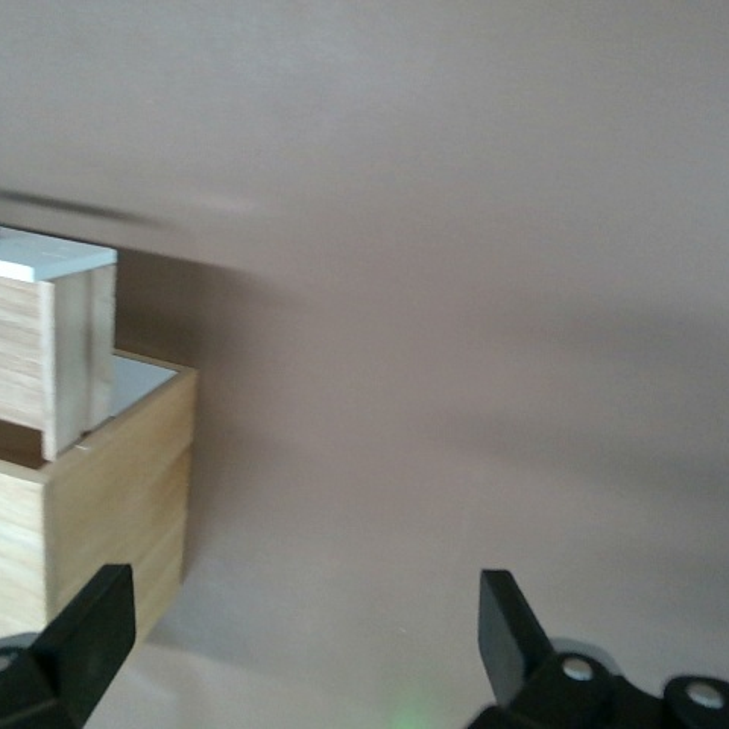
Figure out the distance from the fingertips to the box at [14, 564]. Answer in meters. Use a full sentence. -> From the fingertips, the distance to the box at [14, 564] comes to 0.292 m.
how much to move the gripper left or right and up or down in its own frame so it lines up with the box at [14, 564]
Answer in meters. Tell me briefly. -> Shift 0.199 m to the left and 0.087 m down.
